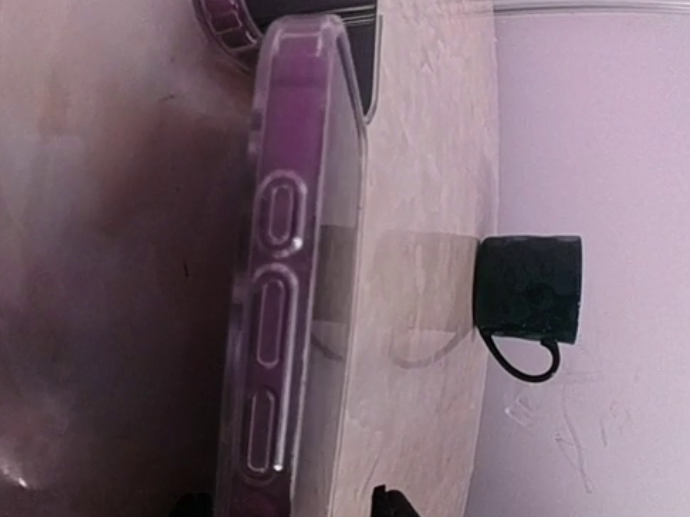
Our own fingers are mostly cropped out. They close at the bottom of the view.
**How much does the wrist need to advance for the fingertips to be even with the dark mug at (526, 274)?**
It's 25.2 cm.

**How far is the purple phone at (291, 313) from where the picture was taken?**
I'd say 6.4 cm.

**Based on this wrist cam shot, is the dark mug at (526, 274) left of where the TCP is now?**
no

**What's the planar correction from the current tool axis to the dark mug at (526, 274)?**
Shift 18.4 cm right and 7.6 cm down.

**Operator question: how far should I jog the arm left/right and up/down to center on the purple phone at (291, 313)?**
Just 0.0 cm left and 5.4 cm up.

